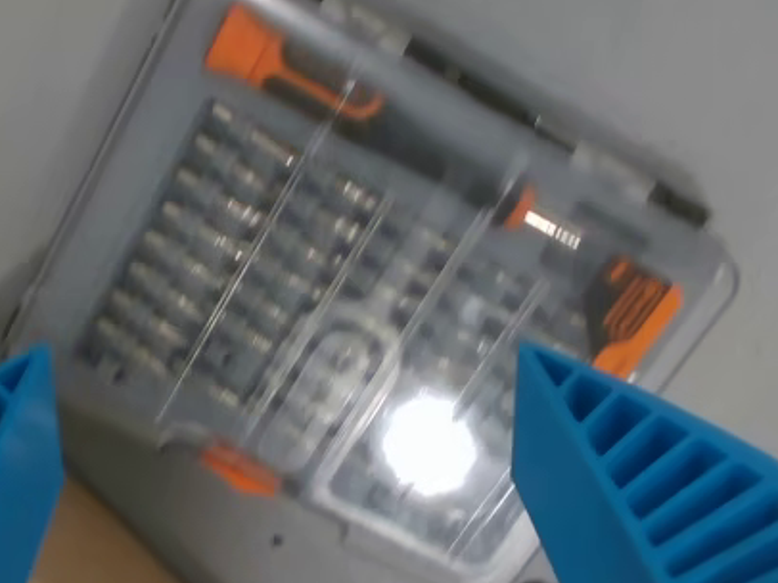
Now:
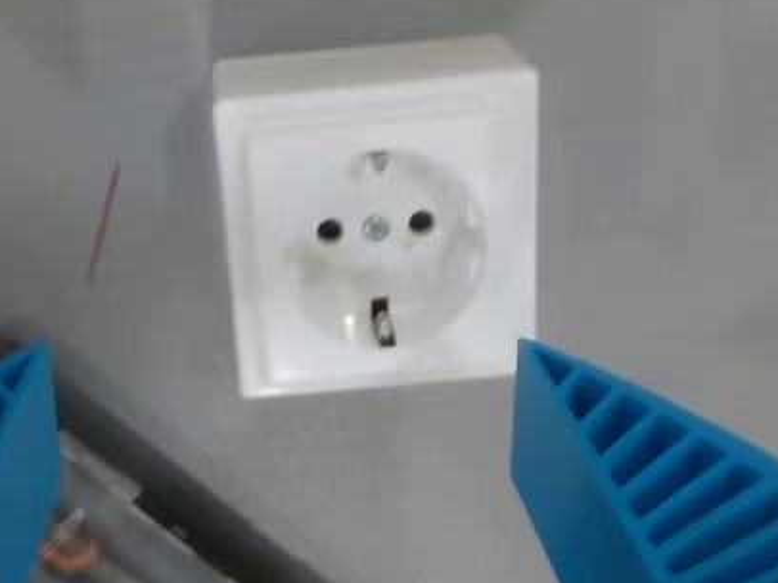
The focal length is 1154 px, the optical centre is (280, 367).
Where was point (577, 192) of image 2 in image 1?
out of view
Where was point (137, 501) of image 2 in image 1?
[407, 51]
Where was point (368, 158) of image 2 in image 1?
out of view
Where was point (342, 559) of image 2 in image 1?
[604, 90]
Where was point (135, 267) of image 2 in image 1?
out of view
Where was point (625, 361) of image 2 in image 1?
out of view
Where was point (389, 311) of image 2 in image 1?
out of view
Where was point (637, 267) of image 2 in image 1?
out of view
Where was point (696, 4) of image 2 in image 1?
out of view
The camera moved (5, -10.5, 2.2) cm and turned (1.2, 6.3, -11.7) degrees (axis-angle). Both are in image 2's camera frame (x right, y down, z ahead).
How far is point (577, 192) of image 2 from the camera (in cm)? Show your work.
Match in image 1: out of view, so can't triangulate
Depth ≈ 27.1 cm
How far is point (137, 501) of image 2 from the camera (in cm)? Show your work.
Match in image 1: (407, 51)
Lens distortion: small
With the camera's turn undone = (407, 51) rotated by (-1.2, -6.3, 11.7) degrees = (338, 98)
Shift in y = 98 - 501 = -403 px
Pixels from centre = 98 - 367 = -269 px
Depth = (focal length * move down - pixels from centre * move ahead) / shift = (1154 * (-10.5) - (-269) * 2.2) / (-403) = (-12117 - (-591.8)) / (-403) = -11525.2 / (-403) = 28.6 cm
